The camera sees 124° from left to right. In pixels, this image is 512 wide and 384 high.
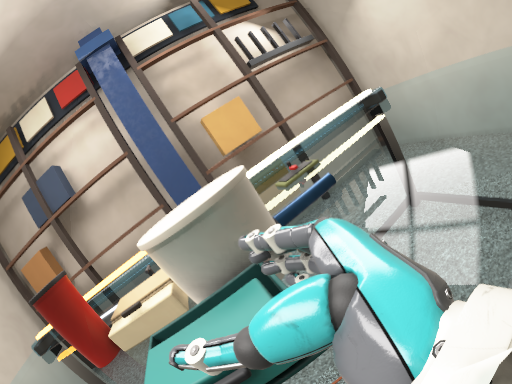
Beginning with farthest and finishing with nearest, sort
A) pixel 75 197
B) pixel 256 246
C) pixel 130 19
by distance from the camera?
pixel 130 19
pixel 75 197
pixel 256 246

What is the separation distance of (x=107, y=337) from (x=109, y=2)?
247.5cm

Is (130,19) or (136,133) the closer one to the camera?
(136,133)

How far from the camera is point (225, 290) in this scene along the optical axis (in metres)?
0.24

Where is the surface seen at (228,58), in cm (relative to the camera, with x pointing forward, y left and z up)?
(217.8, 28.5, 138.1)

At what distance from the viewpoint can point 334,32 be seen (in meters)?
2.21

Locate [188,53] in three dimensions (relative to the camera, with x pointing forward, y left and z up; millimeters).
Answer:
(2058, 685, 1405)

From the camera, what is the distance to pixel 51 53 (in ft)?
4.47

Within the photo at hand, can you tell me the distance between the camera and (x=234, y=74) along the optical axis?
220.8cm

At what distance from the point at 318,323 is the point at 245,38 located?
2.76m

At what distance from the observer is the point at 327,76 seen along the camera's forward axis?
2516mm

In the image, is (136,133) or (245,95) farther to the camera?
(245,95)

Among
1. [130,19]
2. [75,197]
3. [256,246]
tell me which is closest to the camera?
[256,246]

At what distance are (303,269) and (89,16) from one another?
2549 mm

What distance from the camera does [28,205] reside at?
1.47 m

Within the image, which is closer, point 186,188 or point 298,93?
point 186,188

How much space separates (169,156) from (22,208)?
1843 mm

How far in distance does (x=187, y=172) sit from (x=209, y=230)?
1620 mm

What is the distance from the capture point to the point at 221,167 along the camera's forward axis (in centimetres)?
223.0

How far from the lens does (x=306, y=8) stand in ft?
7.32

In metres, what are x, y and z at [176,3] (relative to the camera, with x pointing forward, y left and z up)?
(2.012, 0.912, 2.163)

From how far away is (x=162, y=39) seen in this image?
6.165 feet

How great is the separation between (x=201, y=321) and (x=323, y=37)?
281.8 centimetres
